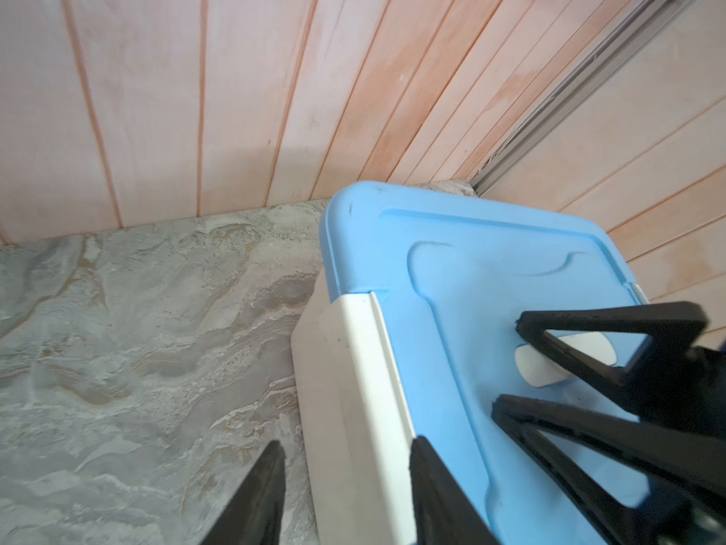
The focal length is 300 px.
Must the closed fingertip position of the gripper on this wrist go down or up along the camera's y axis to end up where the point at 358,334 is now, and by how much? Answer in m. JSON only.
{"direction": "up", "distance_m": 0.027}

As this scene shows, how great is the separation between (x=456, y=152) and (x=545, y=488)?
1.589ft

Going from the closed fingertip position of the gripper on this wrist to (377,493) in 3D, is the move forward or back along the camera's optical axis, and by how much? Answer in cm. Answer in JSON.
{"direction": "forward", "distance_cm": 2.8}

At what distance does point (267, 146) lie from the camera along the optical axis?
0.301 m

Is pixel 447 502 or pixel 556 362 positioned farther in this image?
pixel 556 362

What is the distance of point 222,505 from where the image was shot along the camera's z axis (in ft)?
0.731

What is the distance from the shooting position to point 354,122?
1.126ft

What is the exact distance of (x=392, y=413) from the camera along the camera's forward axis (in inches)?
5.14

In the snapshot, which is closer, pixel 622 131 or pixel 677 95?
pixel 677 95

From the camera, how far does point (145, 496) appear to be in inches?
8.02

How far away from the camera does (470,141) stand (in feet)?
1.740

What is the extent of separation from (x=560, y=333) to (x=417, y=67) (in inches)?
10.90

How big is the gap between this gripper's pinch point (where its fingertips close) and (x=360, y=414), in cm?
3.8

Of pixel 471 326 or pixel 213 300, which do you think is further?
pixel 213 300

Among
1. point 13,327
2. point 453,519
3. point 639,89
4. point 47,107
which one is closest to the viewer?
point 453,519

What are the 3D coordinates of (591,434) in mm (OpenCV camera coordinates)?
(89, 59, 123)

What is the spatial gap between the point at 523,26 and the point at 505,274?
0.313 meters

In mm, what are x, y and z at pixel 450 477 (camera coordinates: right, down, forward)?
(22, 48, 76)

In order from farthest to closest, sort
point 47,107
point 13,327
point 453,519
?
point 13,327
point 47,107
point 453,519

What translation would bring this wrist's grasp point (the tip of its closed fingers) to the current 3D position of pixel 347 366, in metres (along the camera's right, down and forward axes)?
(-0.001, -0.013, 0.046)

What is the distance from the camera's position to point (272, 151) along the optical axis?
31.2 cm

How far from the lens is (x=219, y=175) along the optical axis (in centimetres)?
29.8

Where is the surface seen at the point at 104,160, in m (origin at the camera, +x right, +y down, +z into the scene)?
(-0.199, -0.080, 0.225)

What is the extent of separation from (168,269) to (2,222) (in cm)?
11.4

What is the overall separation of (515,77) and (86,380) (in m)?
0.582

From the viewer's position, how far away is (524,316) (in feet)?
0.643
